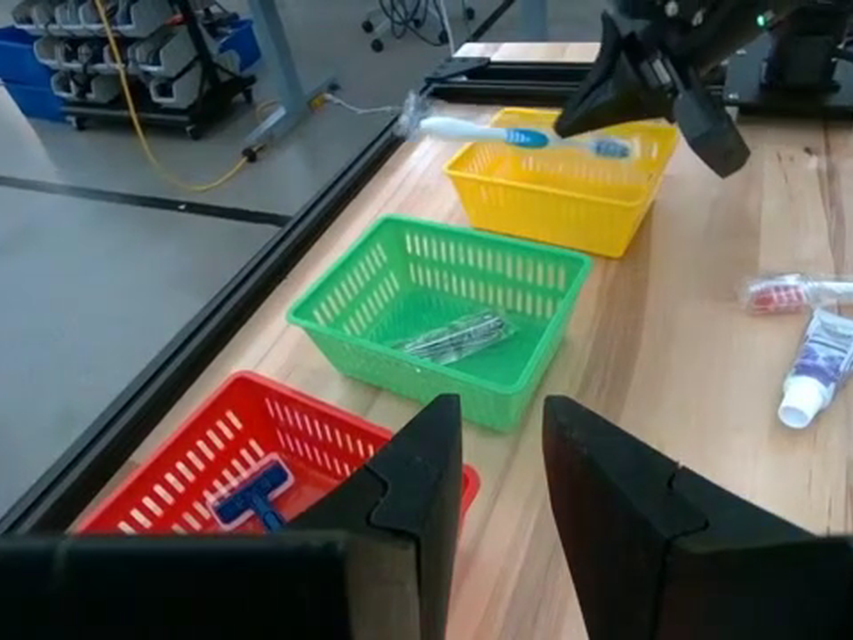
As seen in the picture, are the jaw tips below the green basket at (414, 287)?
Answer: yes
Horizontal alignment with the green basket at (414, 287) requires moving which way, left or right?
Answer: left
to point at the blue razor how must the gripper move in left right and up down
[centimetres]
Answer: left by 11.4 cm; down by 13.6 cm
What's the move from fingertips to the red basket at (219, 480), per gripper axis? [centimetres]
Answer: left by 13.4 cm; down by 12.6 cm; forward by 16.1 cm
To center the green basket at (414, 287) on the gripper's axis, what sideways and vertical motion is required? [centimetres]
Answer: left by 3.9 cm; down by 6.1 cm
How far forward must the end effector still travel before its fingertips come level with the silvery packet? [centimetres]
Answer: 24.7 cm
